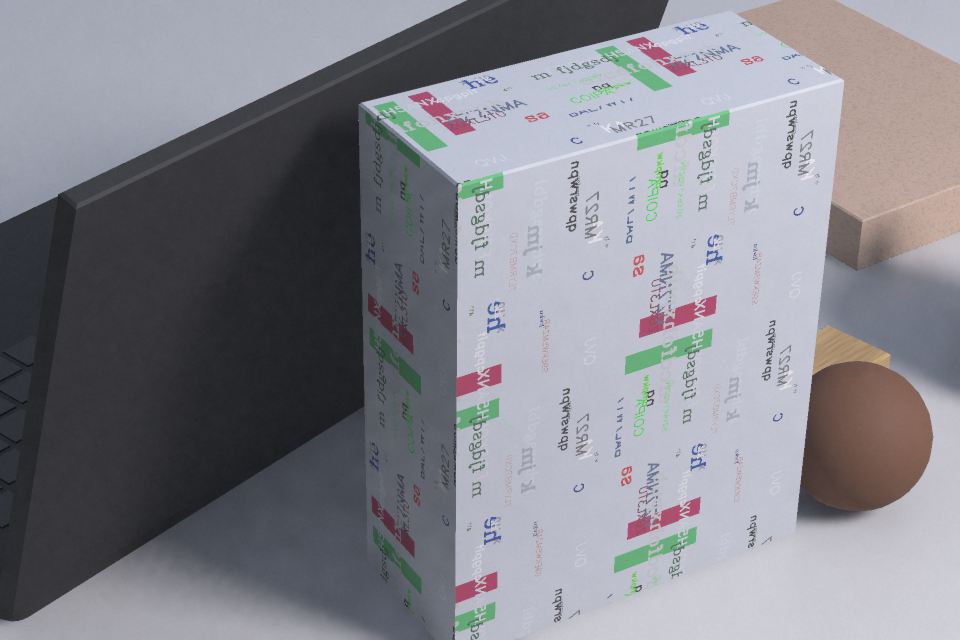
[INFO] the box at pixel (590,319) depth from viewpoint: 28.6 inches.
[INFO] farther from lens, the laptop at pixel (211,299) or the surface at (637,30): The surface at (637,30).
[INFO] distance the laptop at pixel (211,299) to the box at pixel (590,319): 5.0 inches.
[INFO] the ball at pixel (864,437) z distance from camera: 31.9 inches.
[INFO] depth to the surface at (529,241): 27.4 inches.
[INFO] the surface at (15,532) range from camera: 29.6 inches.
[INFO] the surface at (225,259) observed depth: 29.0 inches.
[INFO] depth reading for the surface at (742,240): 29.3 inches.
